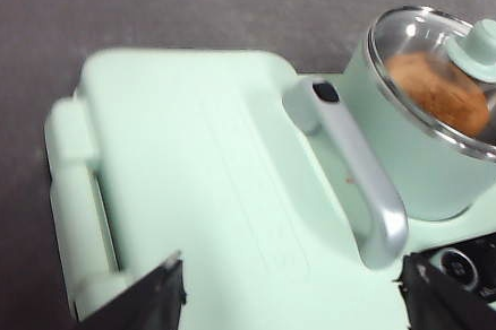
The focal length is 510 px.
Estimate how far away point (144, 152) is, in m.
0.314
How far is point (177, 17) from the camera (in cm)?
54.3
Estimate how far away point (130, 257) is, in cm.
27.3
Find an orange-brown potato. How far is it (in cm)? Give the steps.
Position in the image: (438, 92)
Edge pixels: (395, 55), (486, 125)
Apparent span = sqrt((486 - 395)^2 + (125 - 55)^2) = 115 px
Actual span ≈ 9.0 cm
Depth = focal length * actual span / apparent span = 510 * 9.0 / 115 = 39.9 cm
